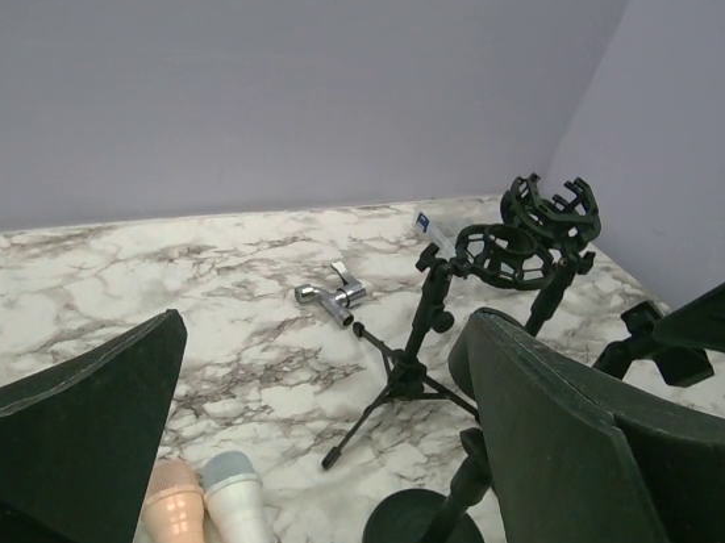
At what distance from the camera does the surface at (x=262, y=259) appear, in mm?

approx. 714 millimetres

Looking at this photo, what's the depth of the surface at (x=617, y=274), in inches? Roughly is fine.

approx. 35 inches

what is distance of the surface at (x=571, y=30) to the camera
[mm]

approx. 858 millimetres

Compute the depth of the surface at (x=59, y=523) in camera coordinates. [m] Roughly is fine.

approx. 0.08 metres

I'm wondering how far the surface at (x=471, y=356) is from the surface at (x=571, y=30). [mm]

approx. 887 millimetres

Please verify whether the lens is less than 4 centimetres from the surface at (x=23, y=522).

no

